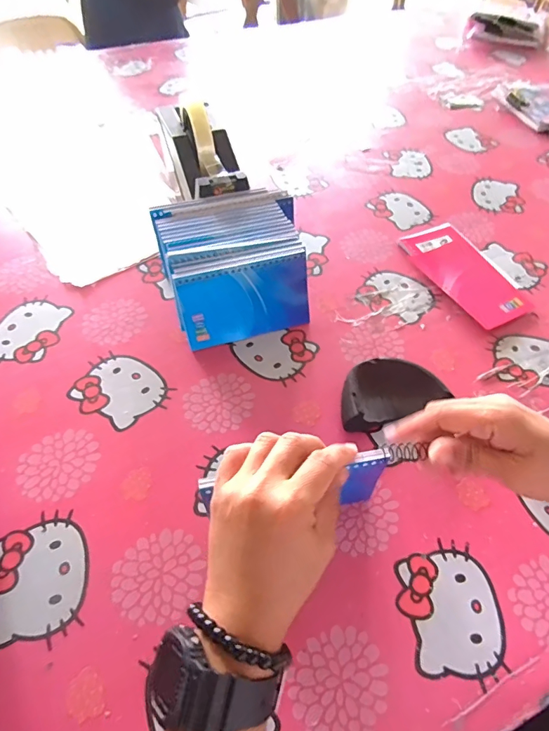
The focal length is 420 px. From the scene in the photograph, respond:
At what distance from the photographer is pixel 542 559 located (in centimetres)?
33.0

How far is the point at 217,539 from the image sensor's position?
9.62 inches

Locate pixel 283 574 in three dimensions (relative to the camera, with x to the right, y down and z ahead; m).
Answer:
(0.005, 0.115, 0.230)

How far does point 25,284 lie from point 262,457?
1.270 feet

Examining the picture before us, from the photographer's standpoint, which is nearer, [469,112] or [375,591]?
[375,591]

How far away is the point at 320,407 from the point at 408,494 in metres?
0.108

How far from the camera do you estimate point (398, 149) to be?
0.675 meters

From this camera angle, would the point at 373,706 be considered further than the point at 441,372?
No

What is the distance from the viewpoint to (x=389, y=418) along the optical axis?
0.382 metres

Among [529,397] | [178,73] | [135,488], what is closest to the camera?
[135,488]

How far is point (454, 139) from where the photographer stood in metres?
0.701

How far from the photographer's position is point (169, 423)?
38.8 cm

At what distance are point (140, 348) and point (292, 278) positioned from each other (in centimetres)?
17.3

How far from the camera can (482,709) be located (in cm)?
27.6

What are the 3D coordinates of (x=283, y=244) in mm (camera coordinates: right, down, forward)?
(10, -122, 424)

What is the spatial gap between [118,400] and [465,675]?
0.349 meters

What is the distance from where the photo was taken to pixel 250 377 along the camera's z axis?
0.419 meters

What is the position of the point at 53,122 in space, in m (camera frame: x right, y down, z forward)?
(-0.373, -0.410, 0.706)

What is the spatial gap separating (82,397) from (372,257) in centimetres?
37.0

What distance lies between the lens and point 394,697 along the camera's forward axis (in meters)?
0.279

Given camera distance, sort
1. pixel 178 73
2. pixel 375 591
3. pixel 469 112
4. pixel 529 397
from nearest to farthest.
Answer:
1. pixel 375 591
2. pixel 529 397
3. pixel 469 112
4. pixel 178 73

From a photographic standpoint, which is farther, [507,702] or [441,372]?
[441,372]

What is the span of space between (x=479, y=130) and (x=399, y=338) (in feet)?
1.688
